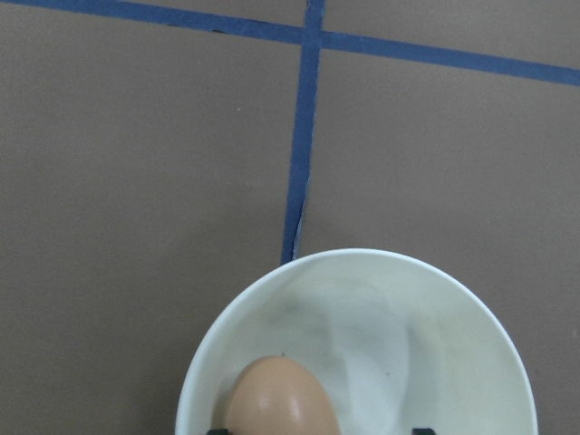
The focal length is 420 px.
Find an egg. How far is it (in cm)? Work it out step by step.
Pixel: (278, 398)
Endpoints: (230, 395), (326, 395)
Size in the image = 326 - 230 = 96 px
Real size: about 3.8 cm
Distance = focal length * real size / size in the image = 420 * 3.8 / 96 = 16.6 cm
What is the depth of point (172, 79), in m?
0.205
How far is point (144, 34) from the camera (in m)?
0.208
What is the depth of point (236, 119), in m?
0.205
